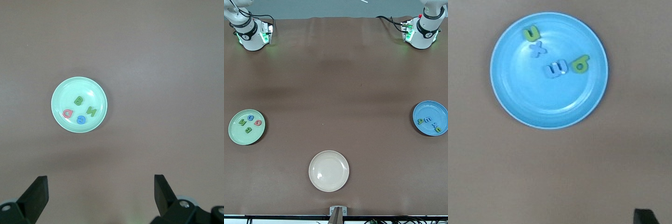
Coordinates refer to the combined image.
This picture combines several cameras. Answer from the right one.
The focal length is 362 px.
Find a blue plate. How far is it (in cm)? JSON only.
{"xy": [557, 111], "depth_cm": 63.8}
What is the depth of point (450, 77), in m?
0.645
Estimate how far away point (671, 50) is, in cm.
62.4
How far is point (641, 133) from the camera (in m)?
0.649
